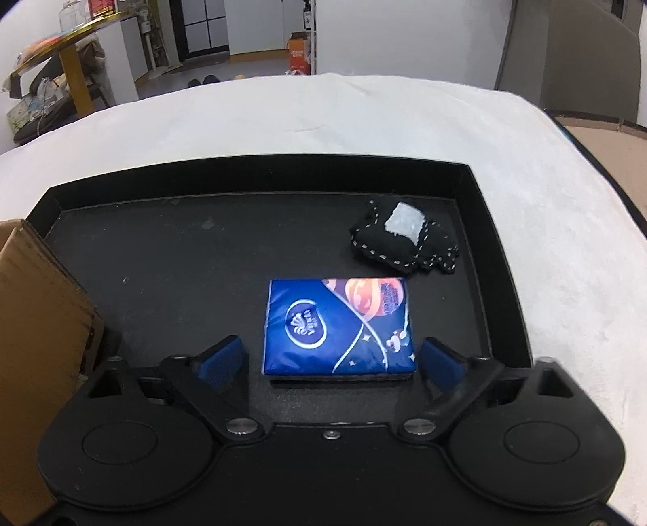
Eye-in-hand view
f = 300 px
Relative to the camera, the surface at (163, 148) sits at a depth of 30.7 centimeters.
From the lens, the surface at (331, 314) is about 13.9 centimeters away.
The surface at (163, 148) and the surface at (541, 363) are 39.8 centimeters apart.
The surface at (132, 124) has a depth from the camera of 37.3 centimeters.
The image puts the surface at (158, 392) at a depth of 7.7 centimeters.
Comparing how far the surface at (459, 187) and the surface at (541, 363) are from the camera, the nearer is the surface at (541, 363).
